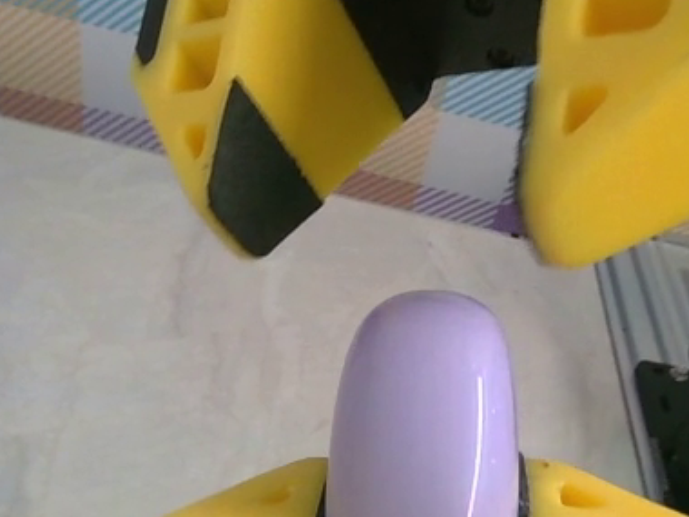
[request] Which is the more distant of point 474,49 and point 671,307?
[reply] point 671,307
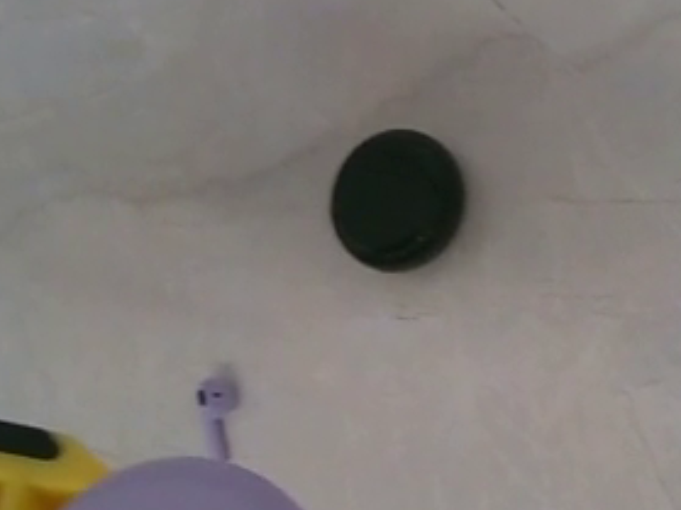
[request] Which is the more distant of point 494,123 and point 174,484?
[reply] point 494,123
